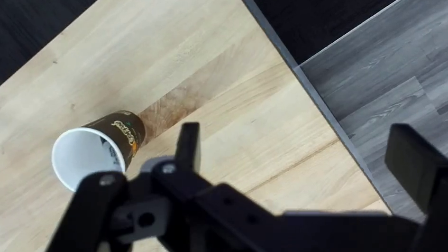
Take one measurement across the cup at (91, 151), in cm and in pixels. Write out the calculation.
Real size ≈ 12.1 cm
Endpoints: (53, 167), (144, 131)
Apparent size = √((144 - 53)² + (167 - 131)²) = 98 px
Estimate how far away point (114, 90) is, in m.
0.49
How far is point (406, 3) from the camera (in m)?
1.22
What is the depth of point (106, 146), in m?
0.50
